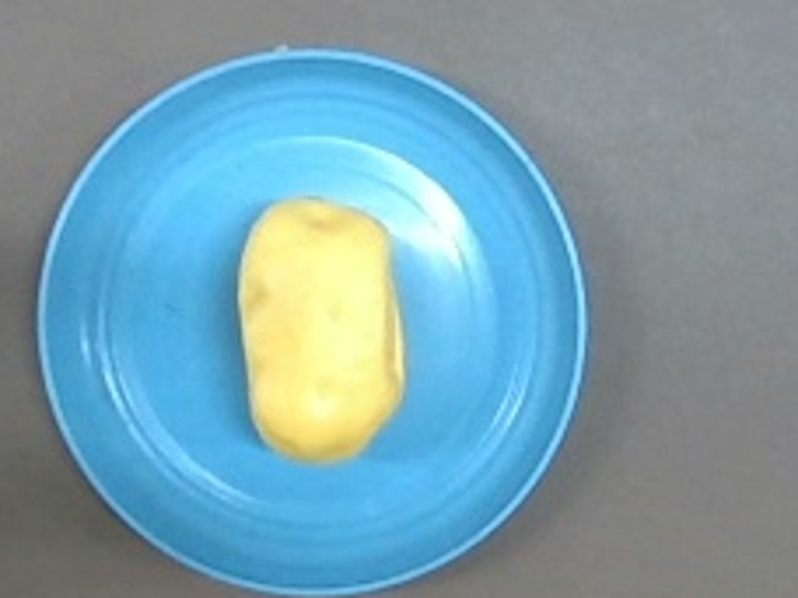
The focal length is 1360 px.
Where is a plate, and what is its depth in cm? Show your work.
Location: (358, 131)
Edge pixels: (40, 323), (586, 323)
Apparent size = 586 - 40 = 546 px
Physical size: about 19.7 cm
Distance from the camera = focal length * physical size / apparent size = 1360 * 19.7 / 546 = 49.1 cm
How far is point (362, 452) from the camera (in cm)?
50.5
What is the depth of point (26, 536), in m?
0.524
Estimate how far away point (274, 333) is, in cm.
45.8
